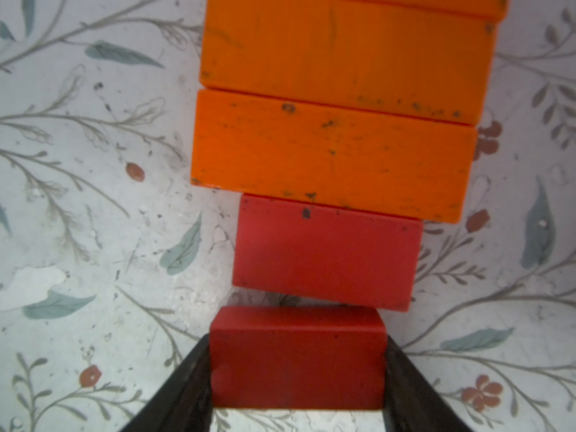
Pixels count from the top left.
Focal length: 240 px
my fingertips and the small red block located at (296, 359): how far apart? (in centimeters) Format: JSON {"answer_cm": 1.4}
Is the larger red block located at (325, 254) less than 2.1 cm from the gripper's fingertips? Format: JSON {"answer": false}
